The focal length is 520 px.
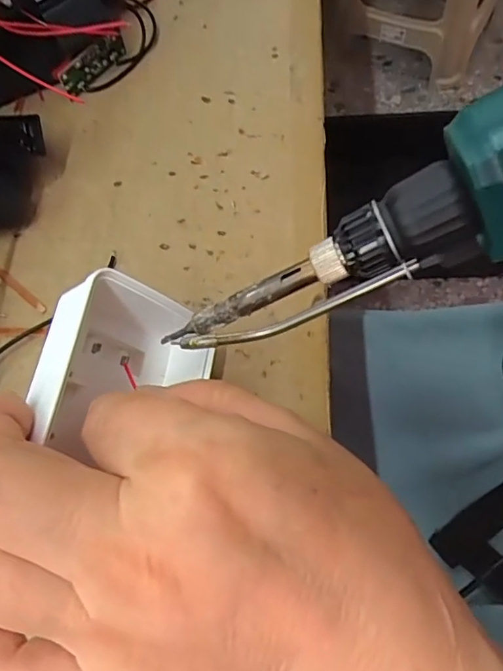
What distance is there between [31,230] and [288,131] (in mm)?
131

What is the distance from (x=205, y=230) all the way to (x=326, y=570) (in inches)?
6.30

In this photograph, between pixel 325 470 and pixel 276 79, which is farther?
pixel 276 79

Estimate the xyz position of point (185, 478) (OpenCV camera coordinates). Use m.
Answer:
(-0.014, 0.030, 0.110)

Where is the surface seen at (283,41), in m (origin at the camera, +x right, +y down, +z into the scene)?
(0.017, -0.157, 0.279)

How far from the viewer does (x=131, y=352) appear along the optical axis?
0.200 m

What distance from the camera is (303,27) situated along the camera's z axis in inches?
11.14

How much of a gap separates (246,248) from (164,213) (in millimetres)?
44

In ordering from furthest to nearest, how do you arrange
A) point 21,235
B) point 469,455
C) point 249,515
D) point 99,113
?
point 469,455, point 99,113, point 21,235, point 249,515

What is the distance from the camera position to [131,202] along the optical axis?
245mm

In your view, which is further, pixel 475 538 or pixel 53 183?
pixel 475 538

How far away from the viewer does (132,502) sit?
0.111m

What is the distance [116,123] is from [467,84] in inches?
50.64

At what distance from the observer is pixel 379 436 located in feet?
1.253

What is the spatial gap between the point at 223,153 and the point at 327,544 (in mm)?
194

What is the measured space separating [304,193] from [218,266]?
0.054 m

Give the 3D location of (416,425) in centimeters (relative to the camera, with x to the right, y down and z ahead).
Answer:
(11.9, 6.5, 37.6)

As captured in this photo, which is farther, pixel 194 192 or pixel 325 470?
pixel 194 192

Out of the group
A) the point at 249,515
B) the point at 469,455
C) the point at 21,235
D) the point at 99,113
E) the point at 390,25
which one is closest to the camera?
the point at 249,515

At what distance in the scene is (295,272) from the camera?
15.9 cm

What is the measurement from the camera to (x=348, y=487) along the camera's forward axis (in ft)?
0.414

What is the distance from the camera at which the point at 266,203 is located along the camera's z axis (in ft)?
0.785

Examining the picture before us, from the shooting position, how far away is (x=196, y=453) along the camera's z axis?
0.372ft
